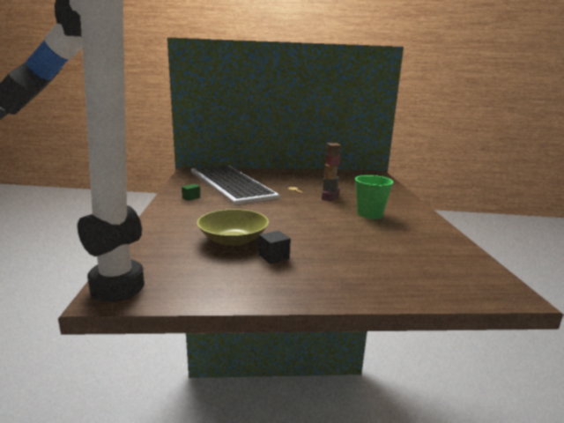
Which of the bowl at (233, 226) and the cube at (274, 247) is the camera farther from? Answer: The bowl
Which of the cup at (372, 196) and the surface at (326, 193) is the camera farther from? Answer: The surface at (326, 193)
Which of the block at (190, 192) and the surface at (152, 275) is the camera farther from? Answer: The block at (190, 192)
